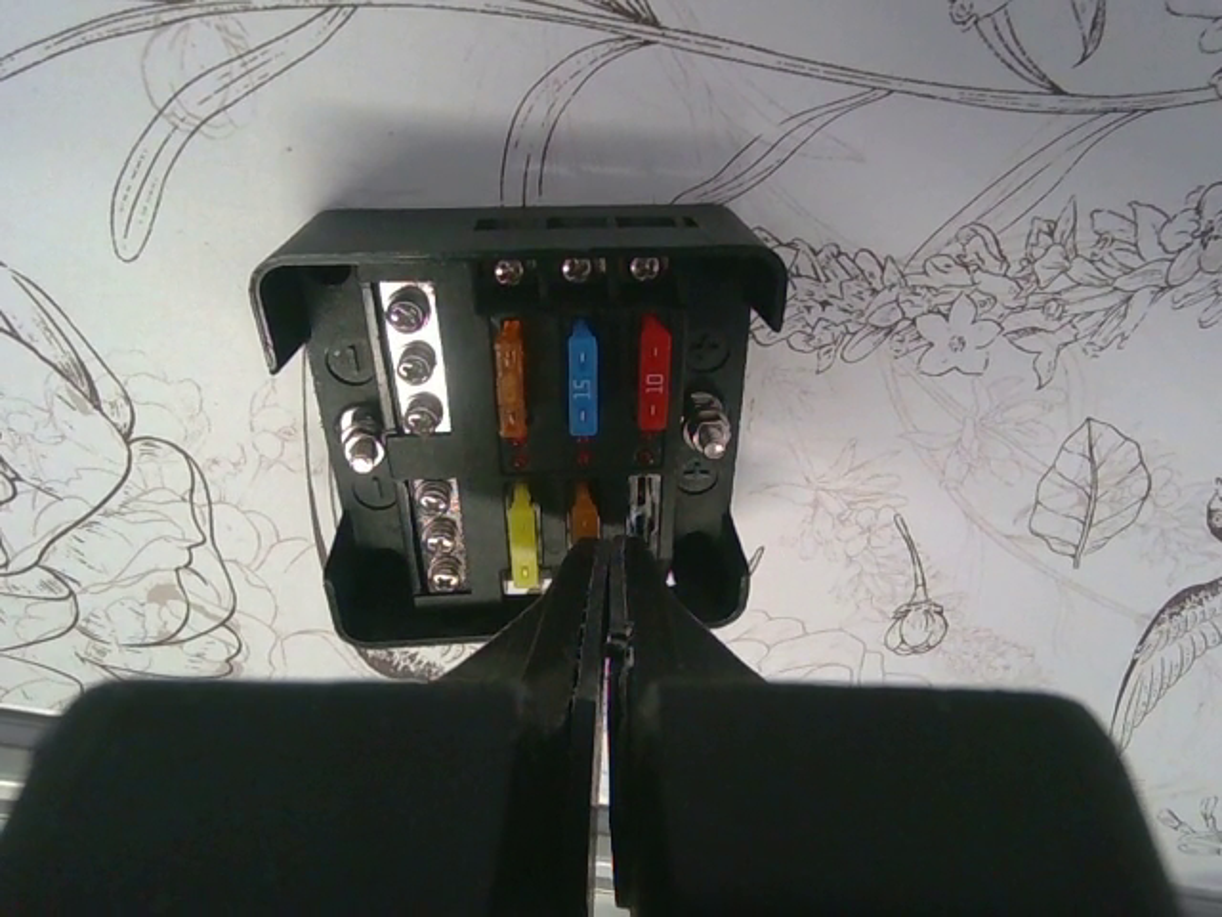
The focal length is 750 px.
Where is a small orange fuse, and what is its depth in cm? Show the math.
Location: (510, 354)
Endpoints: (508, 319), (512, 438)
Apparent size = sqrt((512 - 508)^2 + (438 - 319)^2) = 119 px
Real size ≈ 2.2 cm
Depth = focal length * real size / apparent size = 750 * 2.2 / 119 = 13.9 cm
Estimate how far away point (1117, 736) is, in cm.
25.9
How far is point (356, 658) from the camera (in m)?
0.206
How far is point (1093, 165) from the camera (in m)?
0.154
